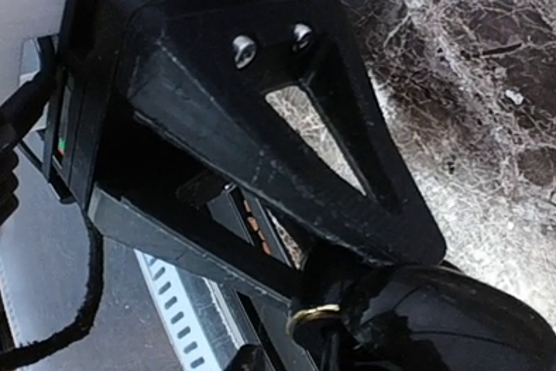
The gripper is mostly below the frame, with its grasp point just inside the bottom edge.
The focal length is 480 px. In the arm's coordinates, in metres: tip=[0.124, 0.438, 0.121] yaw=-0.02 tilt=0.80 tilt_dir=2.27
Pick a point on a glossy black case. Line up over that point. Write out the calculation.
Glossy black case: at (459, 335)
Going straight down, the gripper lands at: (334, 366)
Offset right in the image ≈ 0.027 m
Offset up in the image ≈ 0.011 m
Image right, in the arm's axes = (cos(yaw), sin(yaw)) = (cos(-0.02), sin(-0.02)) = (1.000, -0.020)
Image up, in the arm's axes = (-sin(yaw), cos(yaw)) = (0.020, 1.000)
Move = offset right × image right + offset up × image up = 0.027 × (1.000, -0.020) + 0.011 × (0.020, 1.000) = (0.027, 0.010) m
Goal = tip + move = (0.124, 0.438) + (0.027, 0.010) = (0.151, 0.448) m
Length of the move = √(0.027² + 0.010²) = 0.029 m
Lined up to begin with (within 0.02 m)? 0.029 ≥ 0.02, so no
